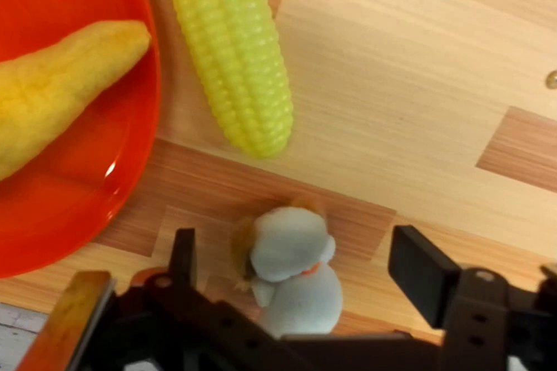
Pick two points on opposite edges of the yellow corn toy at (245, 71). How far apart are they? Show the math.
Real size ≈ 3.2 cm
Edge pixels: (201, 84), (283, 60)
Apparent size = sqrt((283 - 201)^2 + (84 - 60)^2) = 85 px
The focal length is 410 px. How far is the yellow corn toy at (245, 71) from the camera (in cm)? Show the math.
Distance = focal length * real size / apparent size = 410 * 3.2 / 85 = 15.4 cm
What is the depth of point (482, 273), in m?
0.120
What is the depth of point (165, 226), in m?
0.202
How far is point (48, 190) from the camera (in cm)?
18.9
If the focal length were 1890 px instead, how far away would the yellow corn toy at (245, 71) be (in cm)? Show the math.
Distance = focal length * real size / apparent size = 1890 * 3.2 / 85 = 71.2 cm
